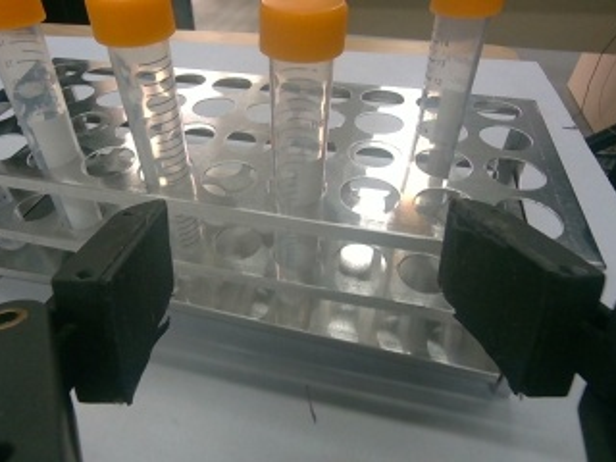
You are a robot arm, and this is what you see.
Operator: Say the depth of the surface at (226, 424). Give it in millimeters.
Robot: 152 mm
Operator: camera to the surface at (478, 91) distance pls
Give it in millimeters.
Robot: 360 mm
Operator: Depth to the surface at (330, 199), please. Give it in millimeters.
Robot: 133 mm
Operator: Tell me which of the surface at (437, 214) and the surface at (341, 412) sits nearer to the lens.
Robot: the surface at (437, 214)
